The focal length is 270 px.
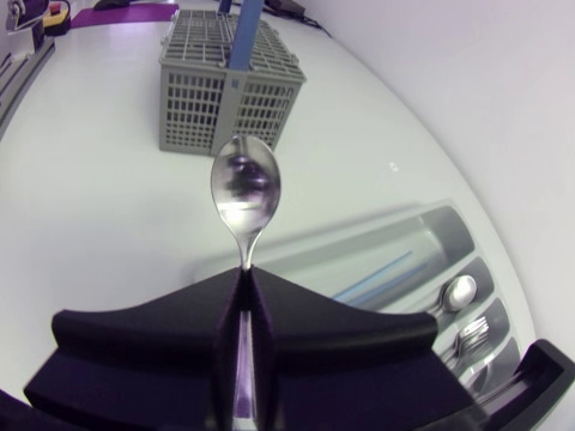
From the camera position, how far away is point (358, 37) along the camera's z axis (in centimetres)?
77.3

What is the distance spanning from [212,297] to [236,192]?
0.165 ft

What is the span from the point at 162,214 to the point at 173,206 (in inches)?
0.58

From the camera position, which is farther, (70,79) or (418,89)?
(418,89)

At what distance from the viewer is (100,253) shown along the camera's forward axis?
0.660 ft

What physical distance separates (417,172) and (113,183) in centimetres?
48.5

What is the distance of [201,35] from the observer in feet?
0.819

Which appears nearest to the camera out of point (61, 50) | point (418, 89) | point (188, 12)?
point (188, 12)

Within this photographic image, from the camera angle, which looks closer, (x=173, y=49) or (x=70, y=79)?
(x=173, y=49)

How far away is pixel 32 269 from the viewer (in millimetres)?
162

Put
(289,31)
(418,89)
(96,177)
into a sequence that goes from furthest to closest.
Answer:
(289,31), (418,89), (96,177)

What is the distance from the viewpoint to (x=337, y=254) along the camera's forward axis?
271 mm

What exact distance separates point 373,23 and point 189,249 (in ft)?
2.912

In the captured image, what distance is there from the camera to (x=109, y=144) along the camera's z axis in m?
0.269

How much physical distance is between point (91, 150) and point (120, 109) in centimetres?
8.9

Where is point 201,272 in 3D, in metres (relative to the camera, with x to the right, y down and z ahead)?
(-0.064, 0.044, 0.198)

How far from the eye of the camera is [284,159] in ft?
1.159

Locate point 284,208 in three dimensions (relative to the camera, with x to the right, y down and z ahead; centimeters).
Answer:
(-0.3, -0.7, 30.5)

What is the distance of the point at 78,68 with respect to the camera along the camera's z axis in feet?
1.087

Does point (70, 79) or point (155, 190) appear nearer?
point (155, 190)

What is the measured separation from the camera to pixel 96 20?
0.466m

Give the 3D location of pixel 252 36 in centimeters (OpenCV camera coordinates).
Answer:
(-2.5, -15.2, 19.5)

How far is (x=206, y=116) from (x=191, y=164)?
2.56 inches
